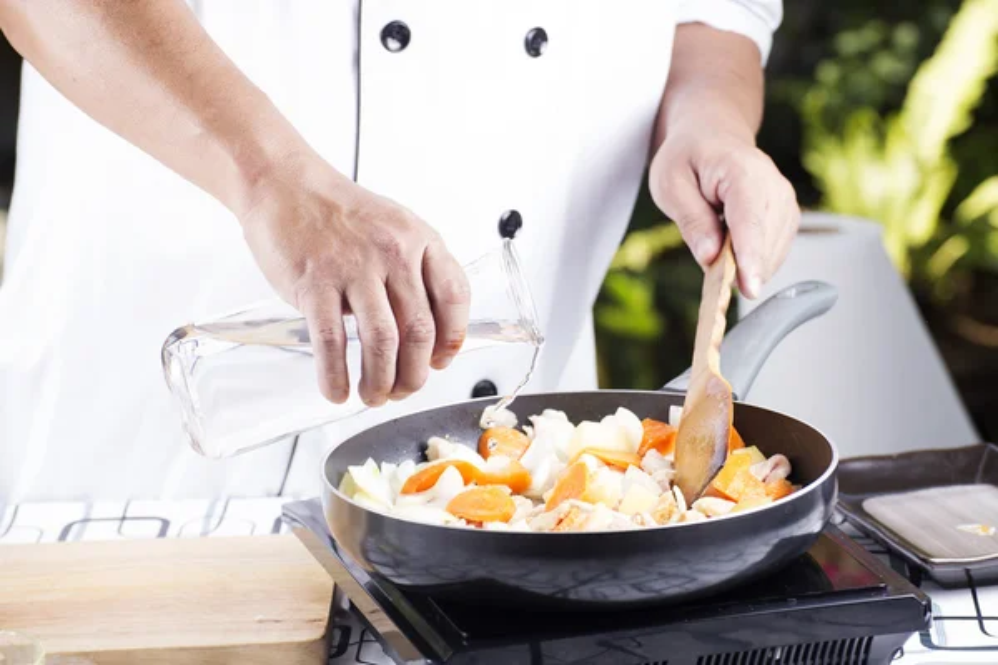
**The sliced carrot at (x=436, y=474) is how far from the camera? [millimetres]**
approximately 1049 mm

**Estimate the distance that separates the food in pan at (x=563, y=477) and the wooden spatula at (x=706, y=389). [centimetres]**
approximately 10.3 cm

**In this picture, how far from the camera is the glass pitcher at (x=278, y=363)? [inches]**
approximately 39.6 in

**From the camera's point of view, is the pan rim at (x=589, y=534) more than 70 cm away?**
yes

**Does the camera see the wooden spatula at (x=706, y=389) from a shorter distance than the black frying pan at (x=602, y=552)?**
no

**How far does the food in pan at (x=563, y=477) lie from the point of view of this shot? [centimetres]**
approximately 103.0 cm

